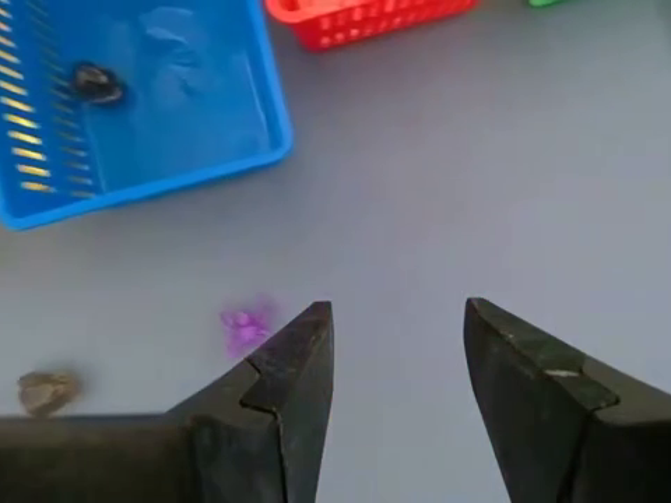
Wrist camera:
**Question:** Depth to point 189,303, please. [inches] Roughly is fine.
**Answer:** The camera is 9 inches from point 189,303.

**Question:** Can you measure point 350,139 to the purple trinket at pixel 246,326? [inches] Roughly is fine.
**Answer:** roughly 4 inches

**Question:** From this vantage point, how far off is the purple trinket at pixel 246,326? [inches] Roughly is fine.
**Answer:** Estimated at 9 inches.

**Question:** Estimate how far from the lens point 350,139 is. [inches] Roughly is fine.
**Answer:** Estimated at 9 inches.

**Question:** Give me the depth of point 129,317. [inches] Roughly is fine.
**Answer:** About 9 inches from the camera.

